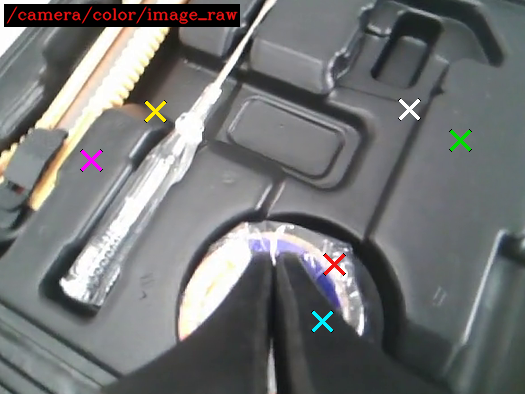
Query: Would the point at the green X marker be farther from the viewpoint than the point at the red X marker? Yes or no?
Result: yes
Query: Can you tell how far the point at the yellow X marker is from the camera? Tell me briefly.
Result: Roughly 16.1 cm from the viewpoint.
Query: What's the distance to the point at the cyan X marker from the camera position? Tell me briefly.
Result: About 8.3 cm from the camera.
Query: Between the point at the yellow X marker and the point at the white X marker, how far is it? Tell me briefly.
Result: Roughly 9.0 cm.
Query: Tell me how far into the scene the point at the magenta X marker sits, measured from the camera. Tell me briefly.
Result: Close to 14.7 cm.
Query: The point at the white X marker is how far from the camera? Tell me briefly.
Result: Estimated at 14.8 cm.
